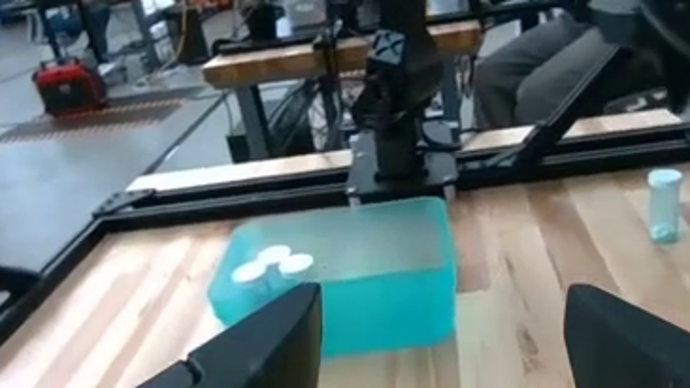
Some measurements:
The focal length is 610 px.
Question: What's the straight distance from the teal bin near x=359, y=285 over to pixel x=17, y=108? Round it. Don't use digits.
Answer: Five hundred fifty-five centimetres

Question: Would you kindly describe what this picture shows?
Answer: A gripper is over a wooden table holding a teal bin with white-capped bottles in it, with another bottle standing off to the right and a workshop-like area behind.

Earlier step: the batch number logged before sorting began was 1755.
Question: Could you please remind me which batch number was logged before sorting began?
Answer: Batch number 1755

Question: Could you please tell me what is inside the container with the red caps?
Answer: The caps are white, not red.

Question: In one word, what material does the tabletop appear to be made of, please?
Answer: Wood

Question: checking depth order, the teal bin near x=359, y=285 or pixel x=579, y=193 nearer the camera?
Answer: The teal bin near x=359, y=285

